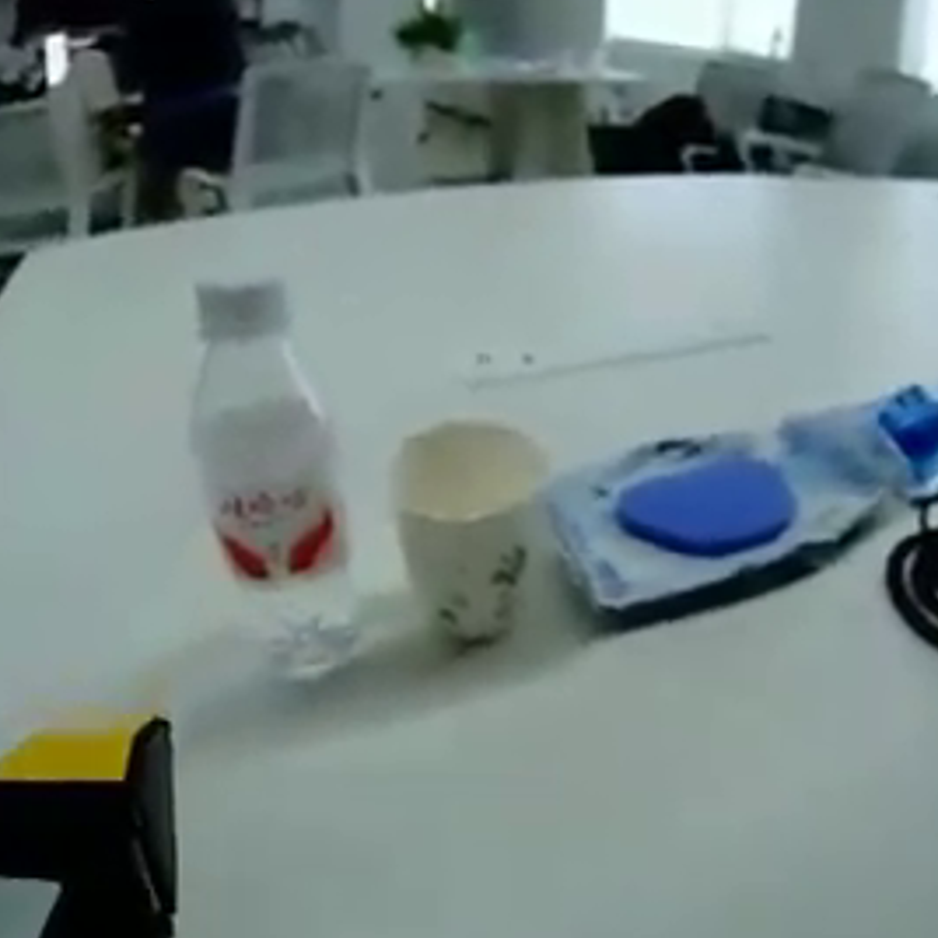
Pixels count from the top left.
Input: If the cream paper cup near x=467, y=530 is nudged a bit to the left in the camera view, does the horizontal gap between it and the blue disc near x=705, y=505 shrink?
Output: no
Input: In a mirror-image copy of this photo, is the white worktop near x=768, y=911 to the right or left of the cream paper cup near x=467, y=530?
Output: left
Input: Would the centre of the photo get closer to the blue disc near x=705, y=505 if the blue disc near x=705, y=505 were nudged slightly leftward?
Output: yes
Input: Turn the image a quarter turn counterclockwise. Which of the white worktop near x=768, y=911 or the cream paper cup near x=467, y=530 would then be further right?
Output: the white worktop
Input: Cropping away the lower part of the picture bit by bit, which of the blue disc near x=705, y=505 or the white worktop near x=768, y=911 is the last to remain?
Output: the blue disc
Input: If the image were mistakenly rotated 180 degrees, which side of centre would the white worktop near x=768, y=911 land on, right or left?
Output: left
